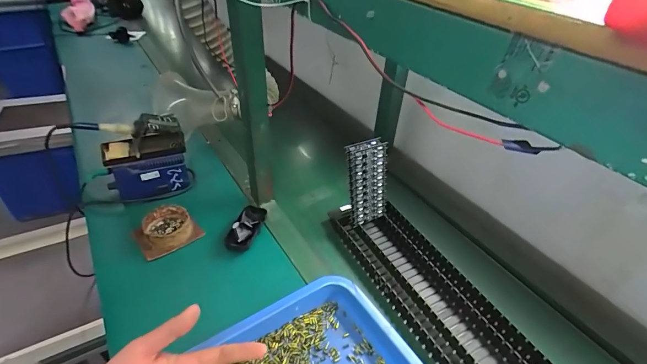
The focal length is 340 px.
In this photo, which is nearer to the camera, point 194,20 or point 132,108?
point 194,20

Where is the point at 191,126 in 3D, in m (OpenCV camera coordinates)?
(-0.329, -0.140, 0.856)

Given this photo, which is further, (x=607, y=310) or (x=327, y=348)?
(x=607, y=310)

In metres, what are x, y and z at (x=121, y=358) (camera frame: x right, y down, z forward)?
(-0.193, 0.168, 0.327)

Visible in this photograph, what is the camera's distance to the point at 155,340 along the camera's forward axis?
33.5cm

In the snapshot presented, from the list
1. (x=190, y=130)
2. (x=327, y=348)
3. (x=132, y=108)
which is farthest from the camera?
(x=132, y=108)

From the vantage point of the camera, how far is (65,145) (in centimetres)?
135.7

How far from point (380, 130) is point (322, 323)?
503 millimetres

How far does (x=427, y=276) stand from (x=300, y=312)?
0.812ft

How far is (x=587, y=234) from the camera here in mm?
676

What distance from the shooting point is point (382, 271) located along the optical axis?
2.145ft

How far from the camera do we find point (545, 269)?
0.722 m

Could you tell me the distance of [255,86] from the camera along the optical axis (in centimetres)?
58.3

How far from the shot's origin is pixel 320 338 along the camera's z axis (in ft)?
1.733

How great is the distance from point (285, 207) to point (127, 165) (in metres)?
0.331

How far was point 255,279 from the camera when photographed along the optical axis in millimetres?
637

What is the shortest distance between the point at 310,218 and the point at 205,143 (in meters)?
0.397

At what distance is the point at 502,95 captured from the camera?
0.246 metres

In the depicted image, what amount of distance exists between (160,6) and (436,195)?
172.3 centimetres

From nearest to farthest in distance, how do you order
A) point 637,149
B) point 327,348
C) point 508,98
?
point 637,149 → point 508,98 → point 327,348

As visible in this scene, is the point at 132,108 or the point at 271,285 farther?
the point at 132,108

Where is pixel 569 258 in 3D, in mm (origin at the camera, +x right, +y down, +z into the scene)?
(504, 157, 702)

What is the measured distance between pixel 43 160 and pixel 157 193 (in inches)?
38.71
